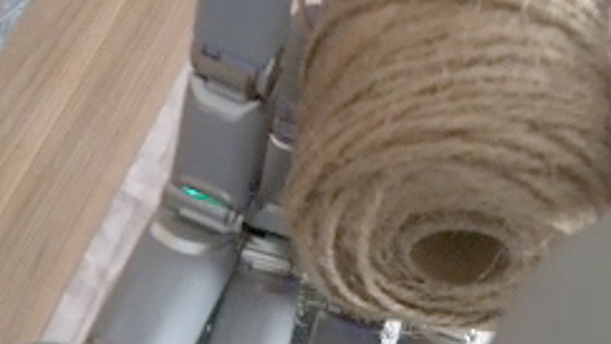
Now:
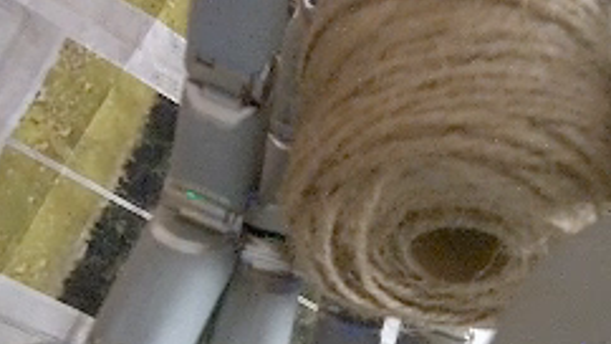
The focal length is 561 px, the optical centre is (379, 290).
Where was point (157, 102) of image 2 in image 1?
hidden
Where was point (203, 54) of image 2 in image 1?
on the gripper
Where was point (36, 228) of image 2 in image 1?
hidden
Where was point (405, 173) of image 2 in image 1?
moved
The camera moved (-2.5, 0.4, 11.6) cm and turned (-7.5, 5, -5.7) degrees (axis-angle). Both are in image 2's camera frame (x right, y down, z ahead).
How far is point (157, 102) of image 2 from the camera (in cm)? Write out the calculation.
Same point in image 1: hidden, so can't triangulate
Depth ≈ 40.5 cm
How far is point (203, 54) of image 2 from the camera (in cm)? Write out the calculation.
Same point in image 1: it moves with the camera, so can't triangulate
Depth ≈ 9.5 cm
